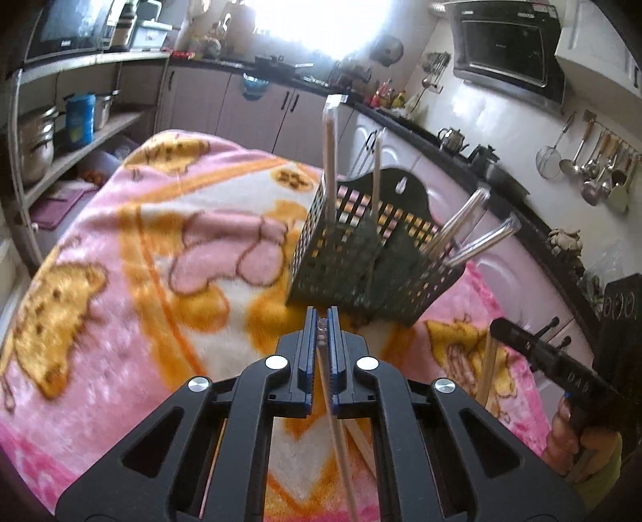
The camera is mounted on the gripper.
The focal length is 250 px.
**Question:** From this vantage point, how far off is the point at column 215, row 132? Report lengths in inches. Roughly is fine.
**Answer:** 53

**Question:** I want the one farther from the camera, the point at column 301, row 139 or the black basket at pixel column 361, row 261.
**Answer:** point at column 301, row 139

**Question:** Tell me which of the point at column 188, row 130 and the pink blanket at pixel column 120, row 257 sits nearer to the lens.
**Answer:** pink blanket at pixel column 120, row 257

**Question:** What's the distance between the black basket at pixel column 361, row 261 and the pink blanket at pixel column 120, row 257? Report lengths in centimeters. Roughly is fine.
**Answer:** 26

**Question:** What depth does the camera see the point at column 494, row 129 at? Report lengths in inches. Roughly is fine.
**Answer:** 40

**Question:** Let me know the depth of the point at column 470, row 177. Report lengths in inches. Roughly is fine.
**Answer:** 24

